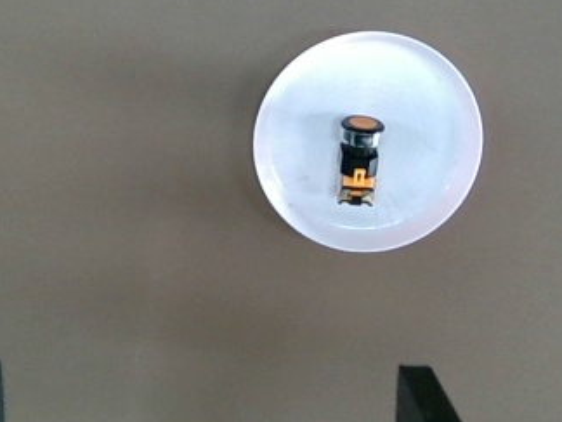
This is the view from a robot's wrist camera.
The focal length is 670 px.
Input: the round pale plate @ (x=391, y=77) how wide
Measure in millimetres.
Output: About 184 millimetres
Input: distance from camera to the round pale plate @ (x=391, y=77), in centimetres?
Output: About 54 centimetres
